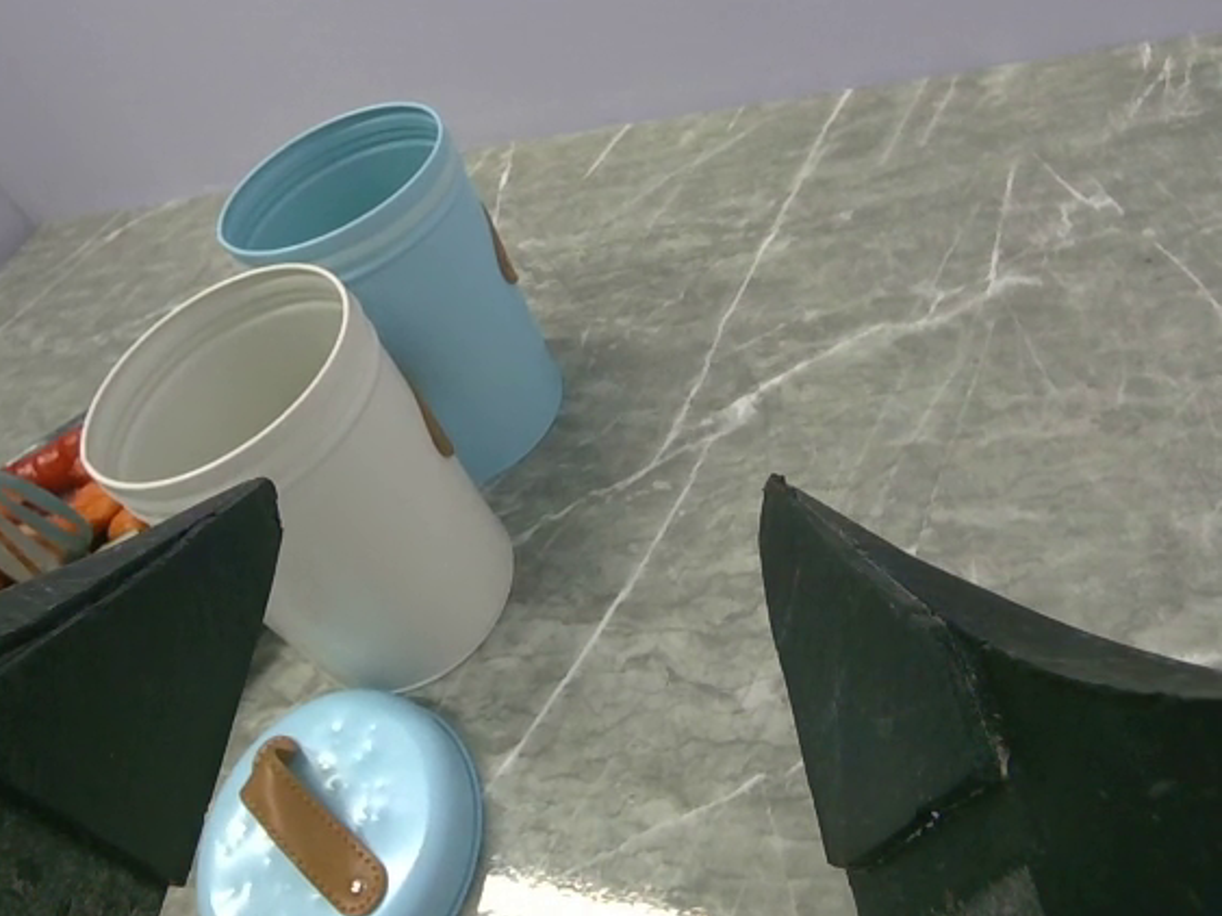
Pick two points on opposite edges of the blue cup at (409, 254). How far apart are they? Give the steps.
Physical span ~ 17.9 cm
Opposite edges: (290, 143), (560, 394)
Span in pixels = sqrt((560 - 290)**2 + (394 - 143)**2) = 369 px
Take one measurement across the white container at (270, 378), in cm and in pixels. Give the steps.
Physical span ~ 18.1 cm
Opposite edges: (159, 323), (478, 642)
Span in pixels = sqrt((478 - 159)**2 + (642 - 323)**2) = 451 px
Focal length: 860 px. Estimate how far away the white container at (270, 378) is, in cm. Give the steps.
Depth = focal length * physical span / span in pixels = 860 * 18.1 / 451 = 34.5 cm
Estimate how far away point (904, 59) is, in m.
0.529
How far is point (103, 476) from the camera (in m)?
0.279
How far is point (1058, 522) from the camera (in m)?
0.317
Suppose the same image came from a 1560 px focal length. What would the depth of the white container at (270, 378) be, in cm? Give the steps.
Depth = focal length * physical span / span in pixels = 1560 * 18.1 / 451 = 62.6 cm
